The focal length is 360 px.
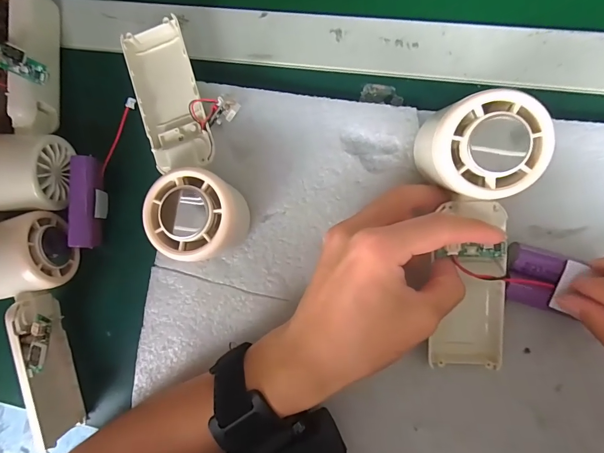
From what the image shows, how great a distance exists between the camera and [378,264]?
0.19 m

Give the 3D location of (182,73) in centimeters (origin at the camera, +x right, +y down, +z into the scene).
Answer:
(-8.2, -10.4, 23.7)

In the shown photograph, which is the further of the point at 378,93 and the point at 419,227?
the point at 378,93

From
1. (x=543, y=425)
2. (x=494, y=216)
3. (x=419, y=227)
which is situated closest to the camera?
(x=419, y=227)

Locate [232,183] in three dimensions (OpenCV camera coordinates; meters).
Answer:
(-0.052, -0.032, 0.260)

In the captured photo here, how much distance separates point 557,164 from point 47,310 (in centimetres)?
36.7

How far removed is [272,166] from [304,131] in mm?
33

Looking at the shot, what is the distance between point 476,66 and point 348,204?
0.13m

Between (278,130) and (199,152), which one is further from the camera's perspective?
(278,130)

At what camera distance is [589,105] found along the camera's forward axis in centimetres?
26.0

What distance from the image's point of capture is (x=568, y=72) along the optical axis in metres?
0.26

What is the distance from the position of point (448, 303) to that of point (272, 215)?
0.12m

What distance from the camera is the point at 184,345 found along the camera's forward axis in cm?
25.9

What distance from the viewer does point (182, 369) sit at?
0.26 meters

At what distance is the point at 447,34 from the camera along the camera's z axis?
26.5 centimetres

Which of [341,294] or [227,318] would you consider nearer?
[341,294]

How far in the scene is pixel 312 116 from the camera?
257 millimetres

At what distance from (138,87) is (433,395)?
0.29 meters

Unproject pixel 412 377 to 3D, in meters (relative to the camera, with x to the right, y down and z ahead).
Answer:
(0.072, 0.102, 0.255)

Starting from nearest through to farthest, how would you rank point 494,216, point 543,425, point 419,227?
point 419,227 → point 494,216 → point 543,425

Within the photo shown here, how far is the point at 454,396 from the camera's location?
0.25 m

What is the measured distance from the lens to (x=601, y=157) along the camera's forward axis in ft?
0.82

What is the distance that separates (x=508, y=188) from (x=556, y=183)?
7.7 centimetres
